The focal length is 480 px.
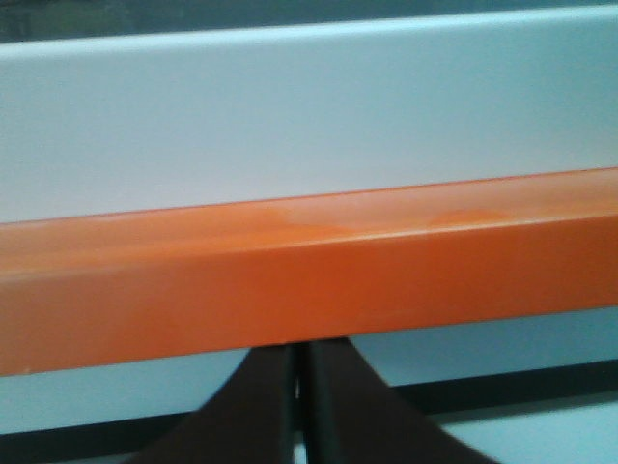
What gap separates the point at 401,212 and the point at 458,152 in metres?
0.029

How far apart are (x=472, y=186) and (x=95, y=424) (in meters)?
0.143

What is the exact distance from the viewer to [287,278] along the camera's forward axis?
0.294 ft

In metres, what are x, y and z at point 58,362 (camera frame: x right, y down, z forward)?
(-0.046, 0.029, 0.092)

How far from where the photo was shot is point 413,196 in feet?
0.369

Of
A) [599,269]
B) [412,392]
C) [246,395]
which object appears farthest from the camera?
[412,392]

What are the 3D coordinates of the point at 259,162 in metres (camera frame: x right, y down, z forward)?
(-0.009, -0.011, 0.114)

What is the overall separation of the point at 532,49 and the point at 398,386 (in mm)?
115

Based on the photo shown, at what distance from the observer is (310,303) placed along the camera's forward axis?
0.297ft

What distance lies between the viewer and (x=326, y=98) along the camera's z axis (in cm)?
10.9

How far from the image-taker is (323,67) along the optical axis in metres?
0.106

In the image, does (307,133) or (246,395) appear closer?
(246,395)

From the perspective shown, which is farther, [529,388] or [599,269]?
[529,388]

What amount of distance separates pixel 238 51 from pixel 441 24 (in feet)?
0.148

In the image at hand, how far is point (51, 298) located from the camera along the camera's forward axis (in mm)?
88

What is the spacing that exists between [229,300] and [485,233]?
51mm

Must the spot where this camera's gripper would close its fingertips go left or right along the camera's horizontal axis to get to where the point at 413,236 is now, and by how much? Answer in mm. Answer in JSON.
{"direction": "right", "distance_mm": 22}

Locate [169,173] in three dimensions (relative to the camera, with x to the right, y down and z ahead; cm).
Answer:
(-3.0, -0.9, 11.3)

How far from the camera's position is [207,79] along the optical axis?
0.341 feet

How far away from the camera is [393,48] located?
0.106m

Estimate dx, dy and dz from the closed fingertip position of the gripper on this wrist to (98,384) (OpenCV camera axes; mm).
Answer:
(-64, 26, 33)

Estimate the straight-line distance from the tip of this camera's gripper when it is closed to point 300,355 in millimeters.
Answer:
23

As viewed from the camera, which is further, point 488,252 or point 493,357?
point 493,357

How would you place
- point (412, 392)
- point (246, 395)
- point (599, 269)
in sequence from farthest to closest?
1. point (412, 392)
2. point (599, 269)
3. point (246, 395)

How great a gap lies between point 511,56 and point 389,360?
104 mm

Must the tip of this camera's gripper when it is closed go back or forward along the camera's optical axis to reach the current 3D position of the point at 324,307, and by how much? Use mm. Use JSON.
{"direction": "back", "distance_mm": 30}

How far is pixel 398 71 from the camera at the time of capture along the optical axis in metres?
0.108
